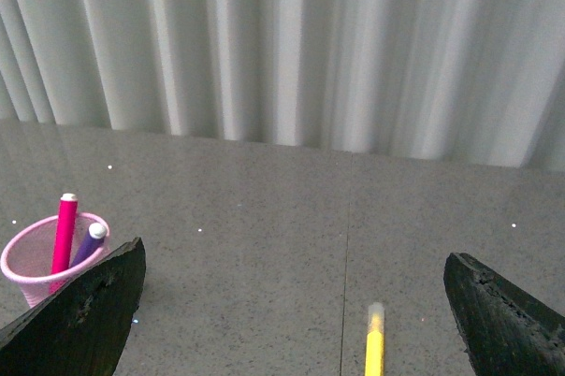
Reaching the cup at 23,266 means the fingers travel 22.3 cm to the left, 16.4 cm down and 16.7 cm forward.
